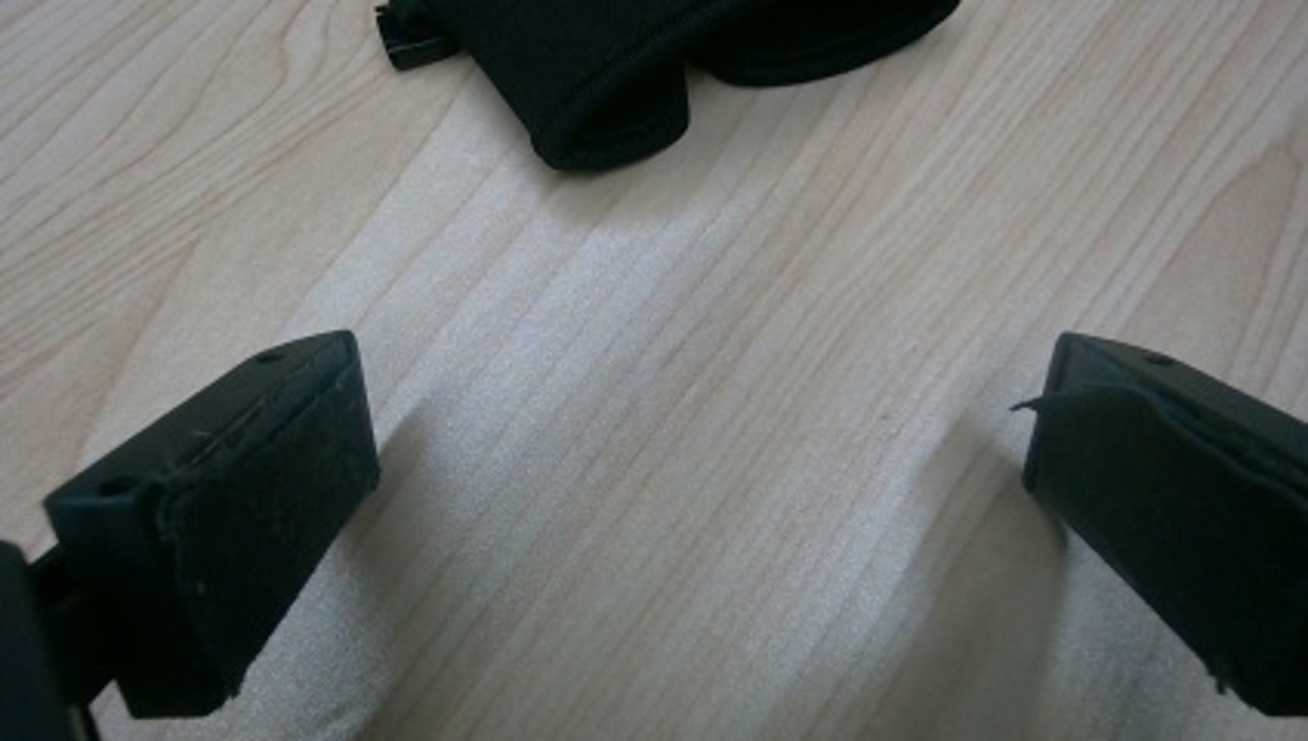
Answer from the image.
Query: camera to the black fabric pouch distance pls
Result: Approx. 100 mm
